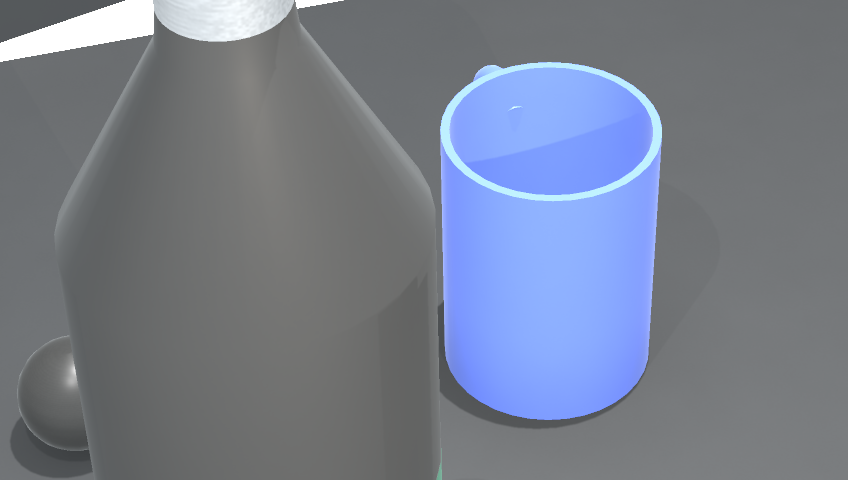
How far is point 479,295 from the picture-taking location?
0.77m

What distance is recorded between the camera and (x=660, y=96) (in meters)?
0.93

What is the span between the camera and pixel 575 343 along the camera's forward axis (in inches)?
30.44

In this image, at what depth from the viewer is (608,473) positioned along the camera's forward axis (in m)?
0.78

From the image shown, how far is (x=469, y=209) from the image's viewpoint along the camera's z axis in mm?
749

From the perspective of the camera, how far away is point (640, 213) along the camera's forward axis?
0.75 m

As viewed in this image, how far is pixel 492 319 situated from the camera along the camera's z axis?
77.3 centimetres

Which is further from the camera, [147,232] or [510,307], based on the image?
[510,307]

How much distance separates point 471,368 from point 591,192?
0.315 ft

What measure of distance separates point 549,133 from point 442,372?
94 millimetres

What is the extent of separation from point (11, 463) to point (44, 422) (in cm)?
2.9

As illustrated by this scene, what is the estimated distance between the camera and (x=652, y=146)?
749 mm

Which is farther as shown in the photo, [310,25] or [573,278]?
[310,25]

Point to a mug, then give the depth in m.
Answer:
[548, 258], 0.746 m

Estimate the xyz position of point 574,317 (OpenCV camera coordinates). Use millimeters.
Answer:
(51, 26, 765)

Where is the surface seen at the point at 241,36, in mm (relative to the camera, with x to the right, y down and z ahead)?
(-38, -42, 472)

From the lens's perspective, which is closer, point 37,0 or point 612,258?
point 612,258

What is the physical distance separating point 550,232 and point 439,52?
0.23 meters
